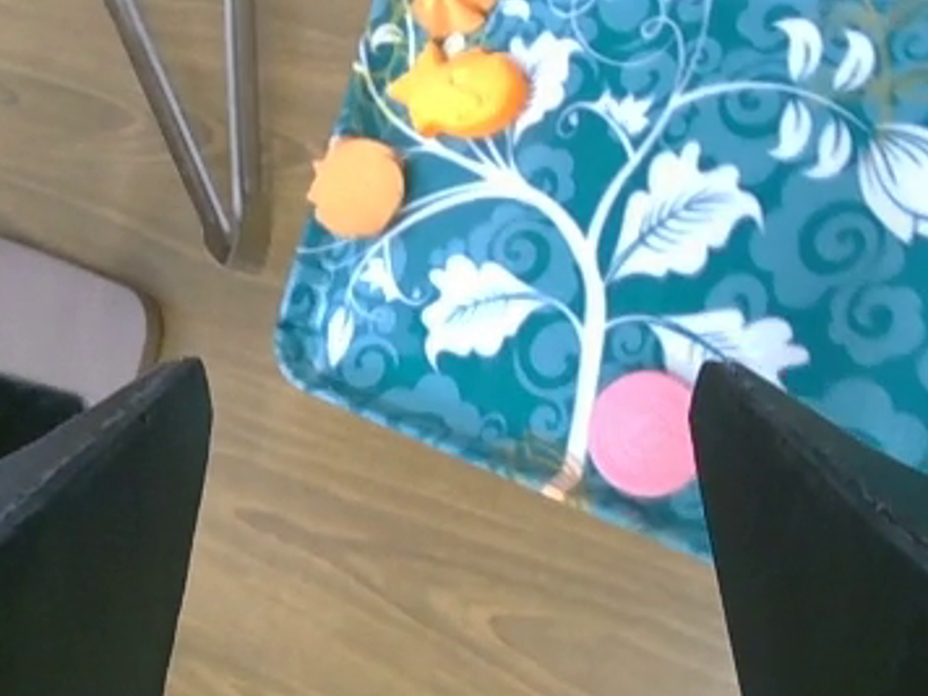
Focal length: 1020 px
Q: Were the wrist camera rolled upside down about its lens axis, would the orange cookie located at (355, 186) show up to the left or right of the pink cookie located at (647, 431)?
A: right
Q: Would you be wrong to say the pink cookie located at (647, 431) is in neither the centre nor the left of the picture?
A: no
